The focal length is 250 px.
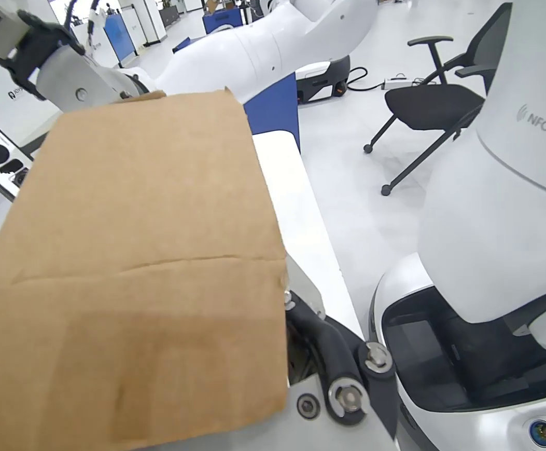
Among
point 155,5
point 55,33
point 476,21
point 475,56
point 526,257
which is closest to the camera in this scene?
point 55,33

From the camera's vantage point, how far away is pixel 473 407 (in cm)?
52.9

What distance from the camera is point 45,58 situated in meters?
0.142

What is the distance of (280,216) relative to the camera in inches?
18.63

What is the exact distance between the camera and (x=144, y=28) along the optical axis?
18.193 feet

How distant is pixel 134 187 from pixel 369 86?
2931mm

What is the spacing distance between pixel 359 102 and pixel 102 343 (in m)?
2.631

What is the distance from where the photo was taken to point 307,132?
2.048m

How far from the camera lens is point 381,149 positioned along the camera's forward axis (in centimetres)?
173.7

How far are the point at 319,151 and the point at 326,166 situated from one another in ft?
0.641

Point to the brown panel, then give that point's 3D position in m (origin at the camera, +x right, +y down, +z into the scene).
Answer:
(139, 242), at (-0.037, 0.005, 0.066)

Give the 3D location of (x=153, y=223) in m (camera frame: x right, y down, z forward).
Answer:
(-0.035, -0.001, 0.070)

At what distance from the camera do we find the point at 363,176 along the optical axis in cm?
157.6

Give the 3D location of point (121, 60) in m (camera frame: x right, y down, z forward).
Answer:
(-3.174, -3.473, 4.917)

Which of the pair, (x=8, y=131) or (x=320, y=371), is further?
(x=8, y=131)

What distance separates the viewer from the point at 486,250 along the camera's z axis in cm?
24.7

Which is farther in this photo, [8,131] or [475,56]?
[8,131]

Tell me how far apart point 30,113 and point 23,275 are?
176.98 inches
